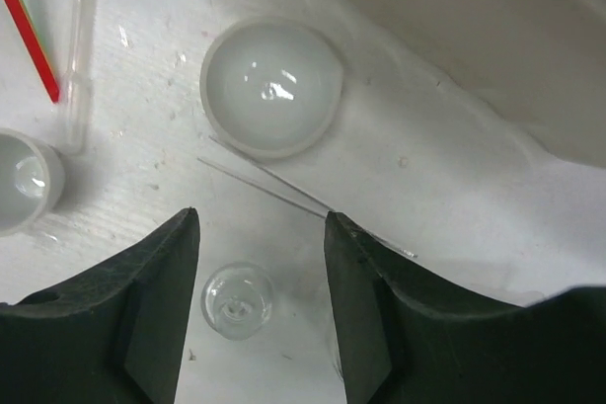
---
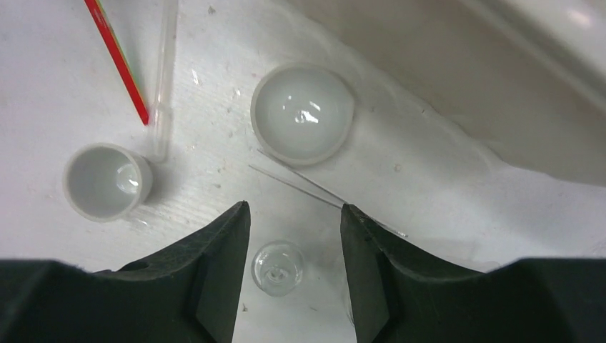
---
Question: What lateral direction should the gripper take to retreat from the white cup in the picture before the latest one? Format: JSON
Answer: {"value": "right"}

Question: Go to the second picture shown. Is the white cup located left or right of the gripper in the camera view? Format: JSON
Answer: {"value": "left"}

